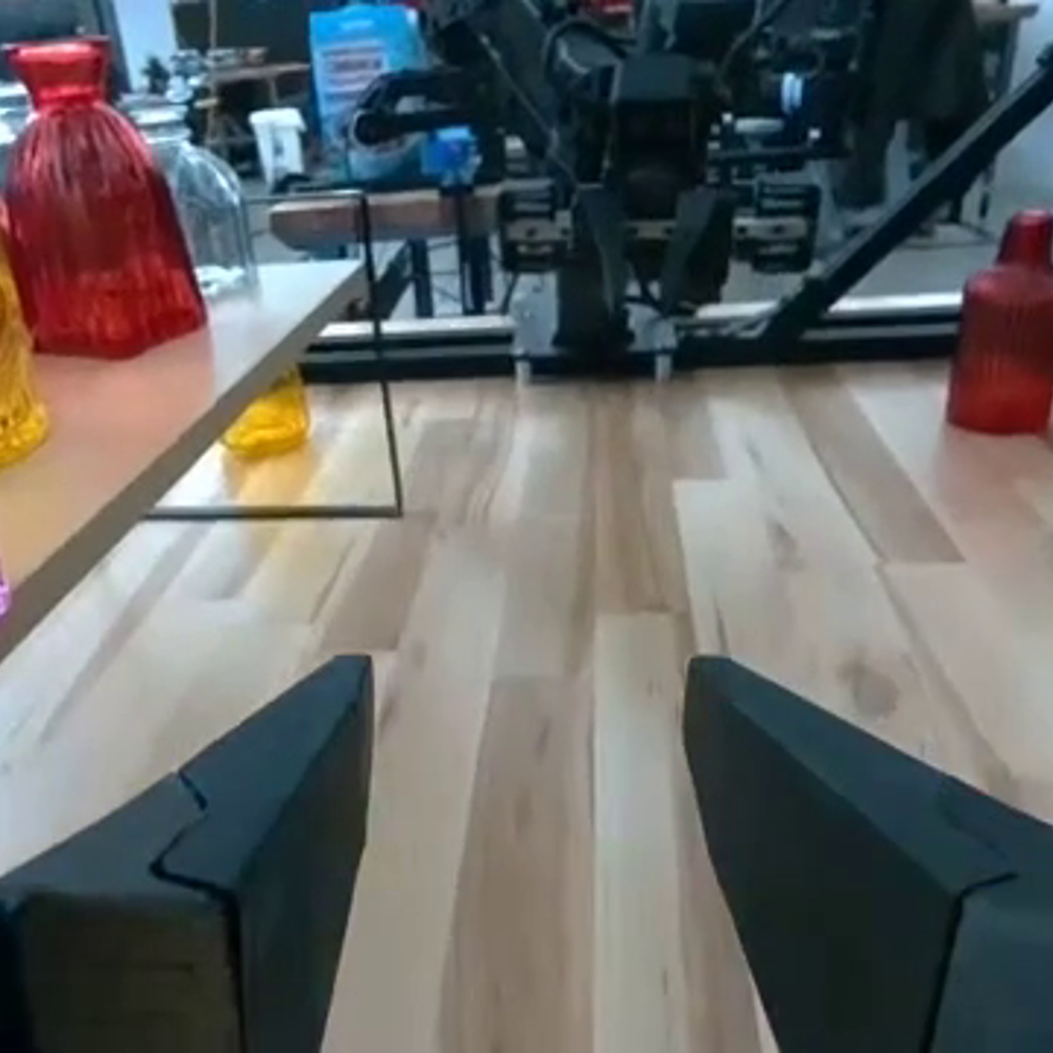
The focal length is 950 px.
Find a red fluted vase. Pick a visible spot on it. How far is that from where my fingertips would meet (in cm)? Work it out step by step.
Where the fingertips would meet: pixel (544, 699), depth ~ 11.0 cm
Red fluted vase: pixel (1019, 296), depth ~ 54.8 cm
Forward = object depth - fingertip depth = 54.8 - 11.0 = 43.8 cm
Right of the fingertips ~ 31.8 cm
Down from the fingertips ~ -15.7 cm
Straight-line distance = sqrt(forward**2 + right**2 + down**2) = sqrt(43.8**2 + 31.8**2 + (-15.7)**2) = 56.4 cm
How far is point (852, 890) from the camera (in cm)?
7.1
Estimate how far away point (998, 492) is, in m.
0.513
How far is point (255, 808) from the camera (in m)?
0.069
